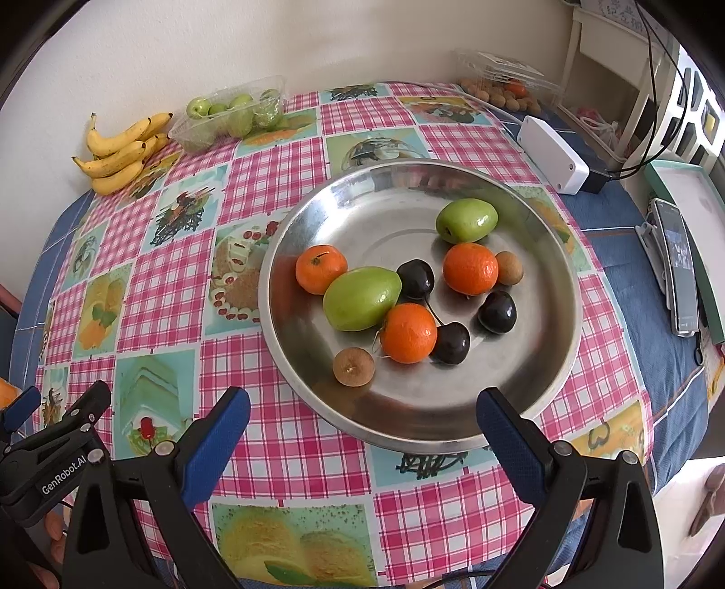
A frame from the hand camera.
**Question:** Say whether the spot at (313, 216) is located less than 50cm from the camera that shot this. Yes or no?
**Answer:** Yes.

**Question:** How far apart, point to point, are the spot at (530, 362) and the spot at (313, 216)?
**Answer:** 19.9cm.

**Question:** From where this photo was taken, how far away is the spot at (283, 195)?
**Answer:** 26.2cm.

